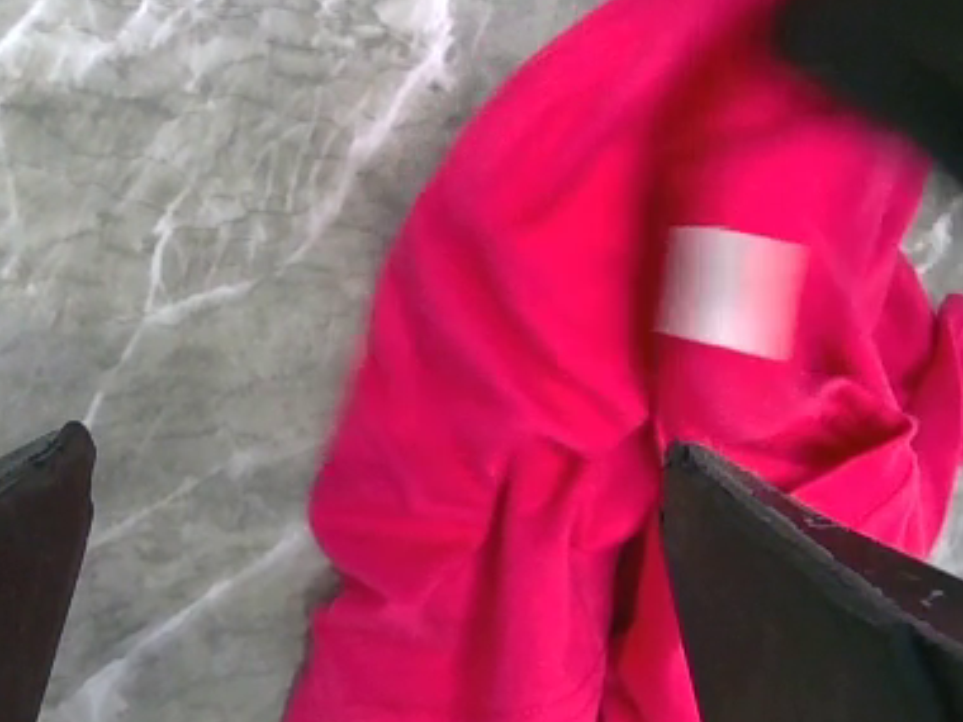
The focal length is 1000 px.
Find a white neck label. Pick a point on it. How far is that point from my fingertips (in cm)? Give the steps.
Where the fingertips would meet: at (372, 459), depth ≈ 14.9 cm
White neck label: at (731, 287), depth ≈ 23.9 cm
Forward = object depth − fingertip depth = 23.9 − 14.9 = 9.0 cm
Right of the fingertips ≈ 8.3 cm
Down from the fingertips ≈ -3.1 cm
Distance = √(forward² + right² + down²) = √(9.0² + 8.3² + (-3.1)²) = 12.6 cm
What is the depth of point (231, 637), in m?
0.262
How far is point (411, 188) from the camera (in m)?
0.287
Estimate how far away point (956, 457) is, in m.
0.376
